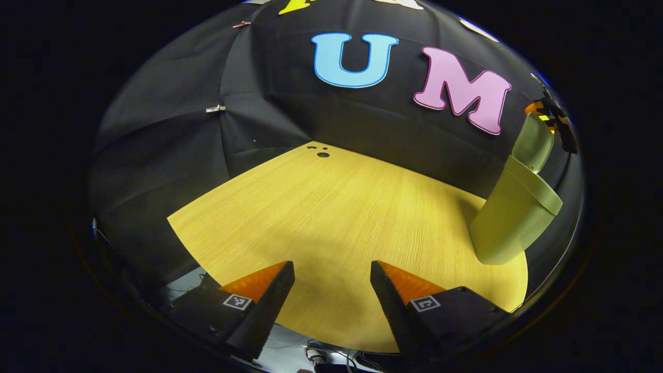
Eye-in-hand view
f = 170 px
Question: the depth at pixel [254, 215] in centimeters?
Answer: Pixel [254, 215] sits about 36.6 cm away.

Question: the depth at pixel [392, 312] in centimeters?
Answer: Pixel [392, 312] sits about 7.9 cm away.

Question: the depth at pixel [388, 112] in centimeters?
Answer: Pixel [388, 112] sits about 53.4 cm away.

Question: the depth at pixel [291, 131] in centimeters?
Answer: Pixel [291, 131] sits about 75.6 cm away.

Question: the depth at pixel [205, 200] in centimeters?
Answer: Pixel [205, 200] sits about 37.8 cm away.

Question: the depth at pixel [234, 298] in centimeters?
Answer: Pixel [234, 298] sits about 6.7 cm away.

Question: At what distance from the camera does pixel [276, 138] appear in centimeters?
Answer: Roughly 77.3 cm from the viewpoint.

